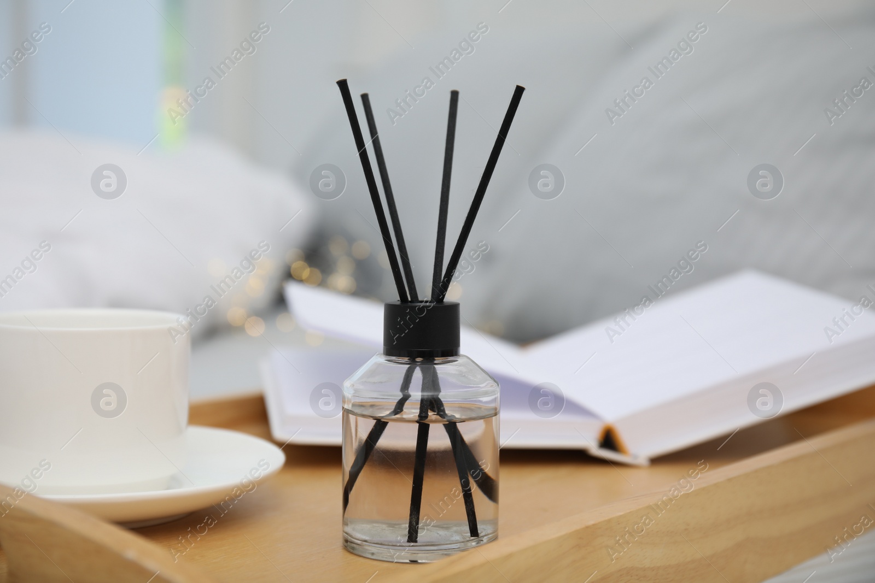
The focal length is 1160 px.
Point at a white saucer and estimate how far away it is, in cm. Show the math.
Pixel: (192, 482)
Edges: (46, 498), (278, 447)
Size in pixels = √((278 - 46)² + (498 - 447)²) = 238 px
Actual size ≈ 11.9 cm
Depth = focal length × actual size / size in pixels = 1160 × 11.9 / 238 = 58.0 cm
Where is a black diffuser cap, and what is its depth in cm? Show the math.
Pixel: (421, 329)
Edges: (383, 329), (458, 329)
Size in pixels = 458 - 383 = 75 px
Actual size ≈ 3.4 cm
Depth = focal length × actual size / size in pixels = 1160 × 3.4 / 75 = 52.6 cm
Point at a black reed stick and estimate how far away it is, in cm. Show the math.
Pixel: (372, 189)
Edges: (342, 78), (405, 301)
Size in pixels = √((405 - 342)² + (301 - 78)²) = 232 px
Actual size ≈ 10.6 cm
Depth = focal length × actual size / size in pixels = 1160 × 10.6 / 232 = 53.0 cm
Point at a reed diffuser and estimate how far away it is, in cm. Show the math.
Pixel: (421, 397)
Edges: (418, 561), (453, 93)
Size in pixels = √((453 - 418)² + (561 - 93)²) = 469 px
Actual size ≈ 21.3 cm
Depth = focal length × actual size / size in pixels = 1160 × 21.3 / 469 = 52.7 cm
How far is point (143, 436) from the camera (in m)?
0.556
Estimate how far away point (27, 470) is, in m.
0.541
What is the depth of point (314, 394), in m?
0.732
